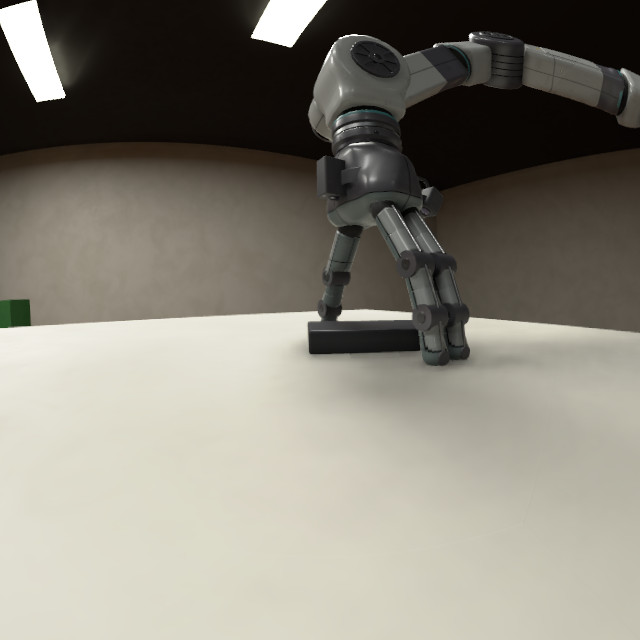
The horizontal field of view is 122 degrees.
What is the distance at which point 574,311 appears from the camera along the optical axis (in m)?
3.585

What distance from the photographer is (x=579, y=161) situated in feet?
10.070

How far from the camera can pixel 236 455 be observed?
72 millimetres

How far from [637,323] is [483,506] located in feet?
17.192

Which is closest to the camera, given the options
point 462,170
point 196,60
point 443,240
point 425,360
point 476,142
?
point 425,360

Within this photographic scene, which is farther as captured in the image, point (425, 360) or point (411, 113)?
point (411, 113)

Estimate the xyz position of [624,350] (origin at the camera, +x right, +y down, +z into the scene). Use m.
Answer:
(0.254, 0.025, 0.157)

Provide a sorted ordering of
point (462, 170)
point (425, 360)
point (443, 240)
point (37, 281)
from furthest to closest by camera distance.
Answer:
point (443, 240) > point (462, 170) > point (37, 281) > point (425, 360)

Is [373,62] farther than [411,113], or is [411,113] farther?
[411,113]

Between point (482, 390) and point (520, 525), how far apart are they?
8.6 centimetres

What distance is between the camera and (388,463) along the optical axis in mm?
68

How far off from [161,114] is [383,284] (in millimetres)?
4571

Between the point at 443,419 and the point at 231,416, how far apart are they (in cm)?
7.3

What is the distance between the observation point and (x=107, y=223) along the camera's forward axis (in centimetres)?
321.9

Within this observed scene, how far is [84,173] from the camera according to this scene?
2934 millimetres

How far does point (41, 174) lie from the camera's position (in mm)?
2578

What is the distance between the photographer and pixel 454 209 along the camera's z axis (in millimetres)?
5626

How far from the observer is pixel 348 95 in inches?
7.46

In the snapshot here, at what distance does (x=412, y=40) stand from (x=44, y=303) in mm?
5209

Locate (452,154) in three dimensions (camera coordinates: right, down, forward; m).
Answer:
(2.166, -2.705, 4.057)

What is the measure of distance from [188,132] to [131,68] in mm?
1545

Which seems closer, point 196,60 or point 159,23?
point 159,23

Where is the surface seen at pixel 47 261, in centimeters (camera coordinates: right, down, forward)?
(-369.7, -79.4, 282.4)
